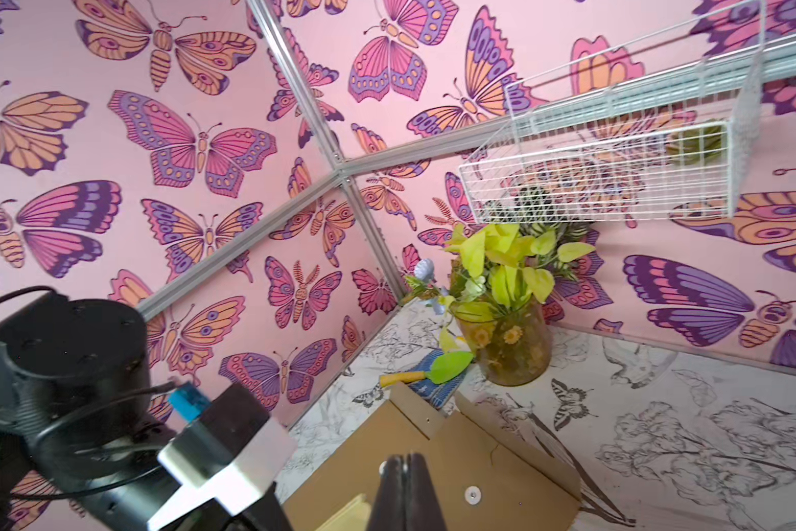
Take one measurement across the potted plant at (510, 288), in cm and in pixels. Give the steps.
True size ≈ 25.7 cm
Endpoints: (463, 336), (578, 222)
Size in pixels = √((578 - 463)² + (336 - 222)²) = 162 px
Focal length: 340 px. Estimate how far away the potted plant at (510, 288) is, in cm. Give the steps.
Depth = focal length × true size / size in pixels = 340 × 25.7 / 162 = 53.9 cm
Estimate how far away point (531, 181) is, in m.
0.597
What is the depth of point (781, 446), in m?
0.419
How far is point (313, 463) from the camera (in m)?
0.711
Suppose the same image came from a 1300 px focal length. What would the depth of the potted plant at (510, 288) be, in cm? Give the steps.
Depth = focal length × true size / size in pixels = 1300 × 25.7 / 162 = 206.2 cm
